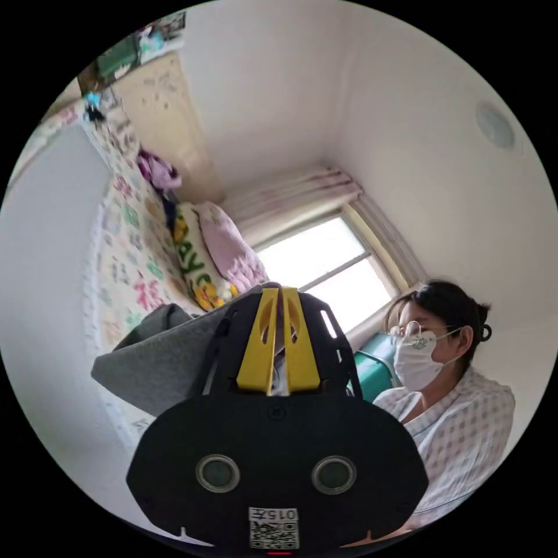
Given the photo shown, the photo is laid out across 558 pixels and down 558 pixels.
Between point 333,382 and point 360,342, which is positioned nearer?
point 333,382

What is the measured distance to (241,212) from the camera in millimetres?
1756

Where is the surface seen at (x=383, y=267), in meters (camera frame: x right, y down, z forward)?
(1.417, -0.245, 1.969)

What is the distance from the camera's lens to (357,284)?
1893 mm

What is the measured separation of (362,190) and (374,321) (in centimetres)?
182.1

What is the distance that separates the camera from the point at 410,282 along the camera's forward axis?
5.639 ft

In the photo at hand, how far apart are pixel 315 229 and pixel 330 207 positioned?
357 millimetres

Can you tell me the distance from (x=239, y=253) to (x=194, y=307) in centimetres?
49.3

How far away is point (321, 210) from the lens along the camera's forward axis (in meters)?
1.915

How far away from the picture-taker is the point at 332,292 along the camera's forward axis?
6.094 ft

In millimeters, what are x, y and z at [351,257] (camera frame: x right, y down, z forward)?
(928, -353, 1988)

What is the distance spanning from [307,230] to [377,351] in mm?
1636

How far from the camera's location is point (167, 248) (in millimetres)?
984

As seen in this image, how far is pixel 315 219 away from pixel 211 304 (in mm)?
1698

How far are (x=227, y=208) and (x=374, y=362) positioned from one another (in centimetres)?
215.6

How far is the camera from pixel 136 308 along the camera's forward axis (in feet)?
1.573

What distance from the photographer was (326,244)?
2.030m

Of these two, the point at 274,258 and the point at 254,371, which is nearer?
the point at 254,371

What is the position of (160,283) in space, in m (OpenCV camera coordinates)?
(-0.643, -0.009, 0.730)

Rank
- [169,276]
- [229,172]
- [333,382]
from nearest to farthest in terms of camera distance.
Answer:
1. [333,382]
2. [169,276]
3. [229,172]

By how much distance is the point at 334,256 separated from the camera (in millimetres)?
1988

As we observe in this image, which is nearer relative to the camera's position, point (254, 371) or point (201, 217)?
point (254, 371)

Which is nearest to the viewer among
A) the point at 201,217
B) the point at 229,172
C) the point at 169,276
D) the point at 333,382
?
the point at 333,382
